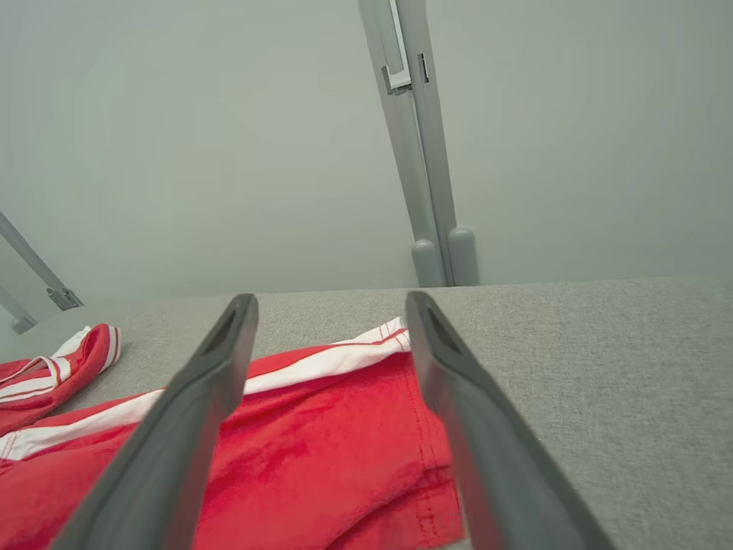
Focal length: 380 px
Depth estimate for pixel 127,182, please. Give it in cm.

64.4cm

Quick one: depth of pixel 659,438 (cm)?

18.6cm

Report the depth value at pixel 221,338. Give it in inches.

3.5in

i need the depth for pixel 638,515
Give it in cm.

16.3cm

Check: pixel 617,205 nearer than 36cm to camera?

no

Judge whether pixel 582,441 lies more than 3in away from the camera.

yes

